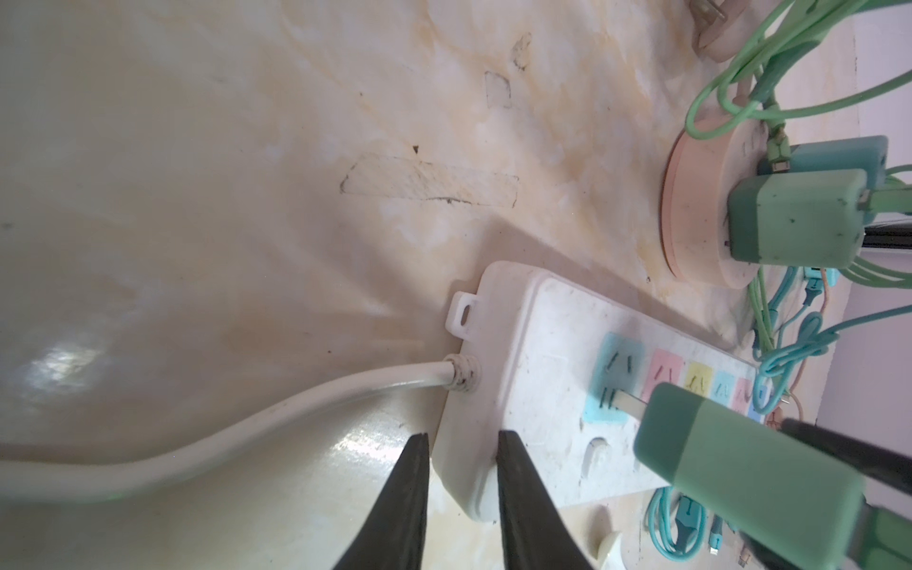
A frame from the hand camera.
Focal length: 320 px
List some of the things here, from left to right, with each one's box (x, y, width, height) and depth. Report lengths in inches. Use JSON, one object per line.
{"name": "white power strip", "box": [432, 262, 324, 259], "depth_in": 4.2}
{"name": "teal cable", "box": [647, 487, 60, 75], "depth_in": 9.1}
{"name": "green cable", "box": [685, 0, 227, 140], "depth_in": 5.2}
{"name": "green power adapter", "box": [728, 169, 140, 99], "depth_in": 5.9}
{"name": "green cable", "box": [748, 278, 26, 75], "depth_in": 11.5}
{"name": "teal cable", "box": [752, 305, 160, 110], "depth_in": 8.6}

